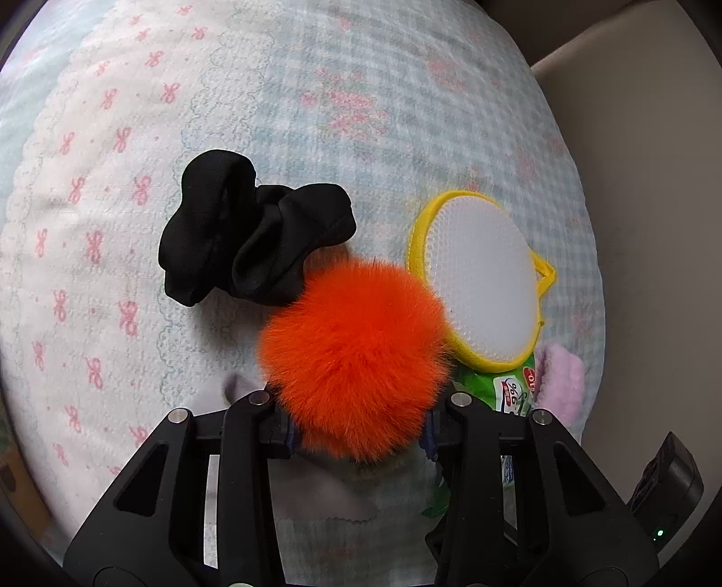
Quick one: the black scrunchie near (253, 244) or the bed near (271, 90), which is farther out from the camera?
=> The bed
How far is the spot at (146, 258) to the bed near (271, 90) in m?
=> About 0.112 m
How much distance separates the camera from the spot at (386, 416) in m?
=> About 0.071 m
Find which of the spot at (479, 340) and the orange pom-pom near (357, 357) lies farther from the camera.
=> The spot at (479, 340)
In this picture, how far from the camera is the spot at (519, 355) in m?
=> About 0.144 m
Depth reading at the yellow-rimmed scrubber near (483, 289) in m?
=> About 0.143 m
Work out how far the spot at (127, 224) is from the camera's viewpoint. Report lengths in m.
=> About 0.095 m
